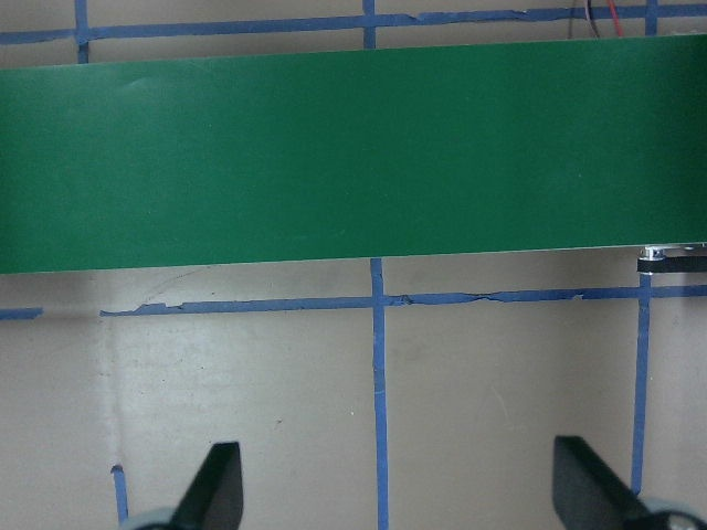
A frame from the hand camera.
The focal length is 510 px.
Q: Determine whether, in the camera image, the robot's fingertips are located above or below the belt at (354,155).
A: Below
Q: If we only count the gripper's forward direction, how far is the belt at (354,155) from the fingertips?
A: 229 mm
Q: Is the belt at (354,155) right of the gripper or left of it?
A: Left
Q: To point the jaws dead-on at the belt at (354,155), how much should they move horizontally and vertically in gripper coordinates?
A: 14 mm to the left, 114 mm up
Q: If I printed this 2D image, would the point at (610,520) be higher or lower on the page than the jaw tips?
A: Lower
